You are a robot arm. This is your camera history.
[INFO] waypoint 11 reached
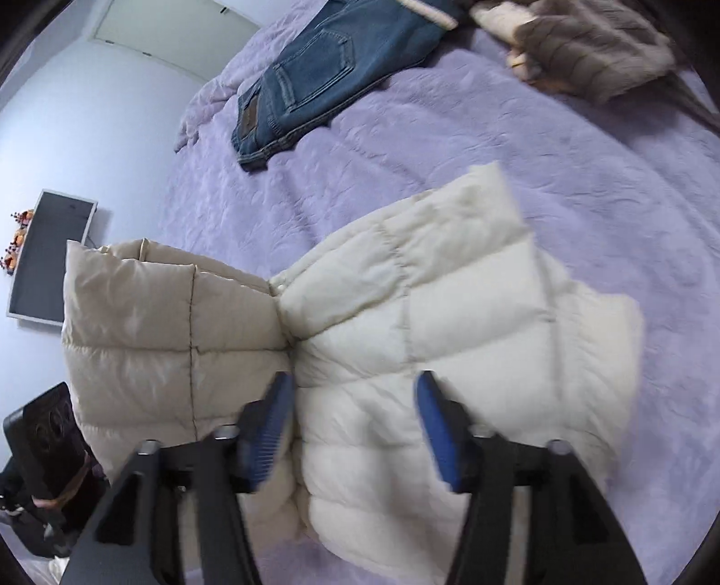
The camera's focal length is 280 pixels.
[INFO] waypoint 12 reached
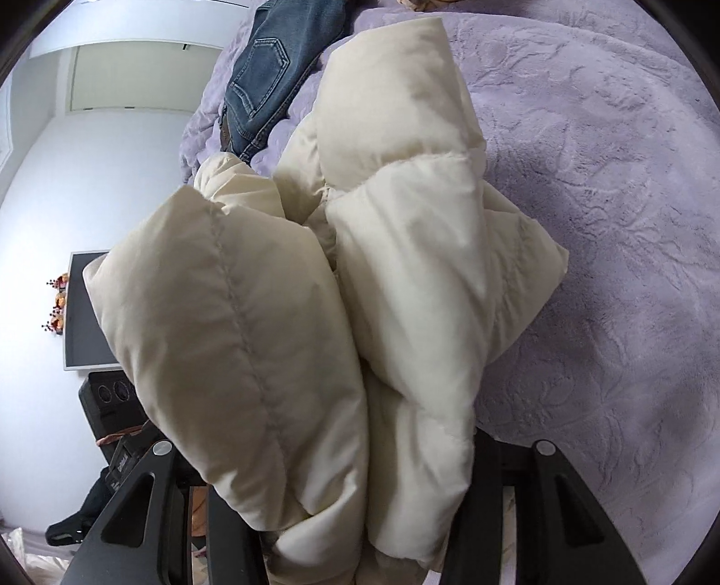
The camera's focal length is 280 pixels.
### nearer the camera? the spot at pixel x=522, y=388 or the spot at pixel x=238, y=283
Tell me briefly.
The spot at pixel x=238, y=283 is closest.

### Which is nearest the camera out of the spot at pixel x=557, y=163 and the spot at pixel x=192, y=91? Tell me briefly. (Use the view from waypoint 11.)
It looks like the spot at pixel x=557, y=163 is nearer.

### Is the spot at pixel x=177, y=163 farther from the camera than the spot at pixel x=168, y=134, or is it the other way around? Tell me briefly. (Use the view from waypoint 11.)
The spot at pixel x=168, y=134 is the farther one.

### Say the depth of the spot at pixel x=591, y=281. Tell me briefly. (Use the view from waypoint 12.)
Depth: 10.0 cm.

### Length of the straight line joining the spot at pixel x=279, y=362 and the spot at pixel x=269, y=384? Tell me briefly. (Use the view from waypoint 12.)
Just about 0.6 cm.

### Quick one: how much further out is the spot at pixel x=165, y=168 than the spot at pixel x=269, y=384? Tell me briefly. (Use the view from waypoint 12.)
170.0 cm.

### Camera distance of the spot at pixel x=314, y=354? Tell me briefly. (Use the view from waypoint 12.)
The spot at pixel x=314, y=354 sits about 6.8 cm away.

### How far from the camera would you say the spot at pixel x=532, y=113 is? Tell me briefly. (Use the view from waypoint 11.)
16.1 cm.

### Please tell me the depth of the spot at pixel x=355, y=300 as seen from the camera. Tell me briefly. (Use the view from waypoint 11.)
Close to 17.7 cm.

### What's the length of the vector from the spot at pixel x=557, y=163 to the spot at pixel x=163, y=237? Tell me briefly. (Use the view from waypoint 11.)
Roughly 92.8 cm.

